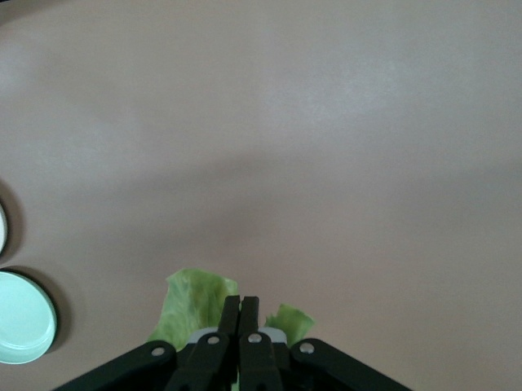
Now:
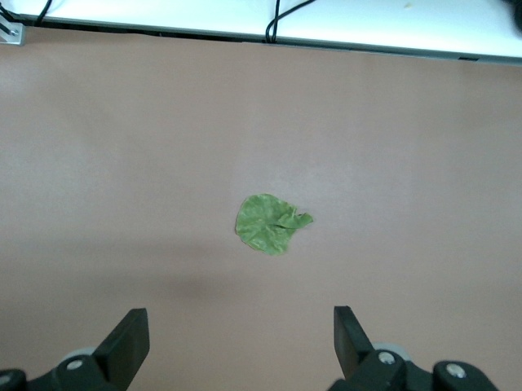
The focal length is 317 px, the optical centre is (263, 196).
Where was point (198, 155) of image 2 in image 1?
[217, 101]
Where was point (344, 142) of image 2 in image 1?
[381, 38]
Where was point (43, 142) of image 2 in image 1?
[59, 131]
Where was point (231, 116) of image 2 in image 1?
[240, 44]
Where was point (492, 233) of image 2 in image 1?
out of view
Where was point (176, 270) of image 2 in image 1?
[229, 226]
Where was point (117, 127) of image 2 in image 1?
[124, 94]
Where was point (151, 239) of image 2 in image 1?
[195, 201]
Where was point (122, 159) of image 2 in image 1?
[141, 127]
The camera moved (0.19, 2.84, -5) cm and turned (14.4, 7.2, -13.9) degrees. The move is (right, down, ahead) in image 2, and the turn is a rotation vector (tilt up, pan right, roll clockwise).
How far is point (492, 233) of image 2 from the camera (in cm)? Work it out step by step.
In image 1: out of view, so can't triangulate
Estimated depth ≈ 58.2 cm
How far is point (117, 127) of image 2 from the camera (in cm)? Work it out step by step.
In image 1: (124, 94)
Lens distortion: small
Without the rotation = (124, 94) rotated by (-14.4, -7.2, 13.9) degrees = (104, 138)
Shift in x = 104 - 117 = -13 px
Pixels from centre = 104 - 263 = -159 px
Depth = (focal length * move right - pixels from centre * move ahead) / shift = (317 * 0.19 - (-159) * (-5)) / (-13) = (60.23 - 795) / (-13) = -734.77 / (-13) = 56.5 cm
